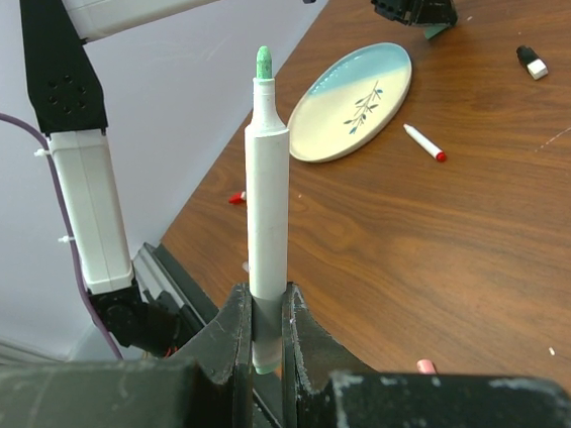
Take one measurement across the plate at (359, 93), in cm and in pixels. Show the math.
True size: about 20.4 cm
Edge pixels: (295, 158), (404, 49)
Size in the image = sqrt((404 - 295)^2 + (158 - 49)^2) = 154 px
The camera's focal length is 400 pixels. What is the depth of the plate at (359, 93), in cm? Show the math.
Distance from the camera = focal length * true size / size in the image = 400 * 20.4 / 154 = 53.0 cm
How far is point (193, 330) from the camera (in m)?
0.565
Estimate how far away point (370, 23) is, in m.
0.652
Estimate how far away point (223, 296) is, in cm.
56.6
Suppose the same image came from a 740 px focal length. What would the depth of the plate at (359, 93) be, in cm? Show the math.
Distance from the camera = focal length * true size / size in the image = 740 * 20.4 / 154 = 98.0 cm
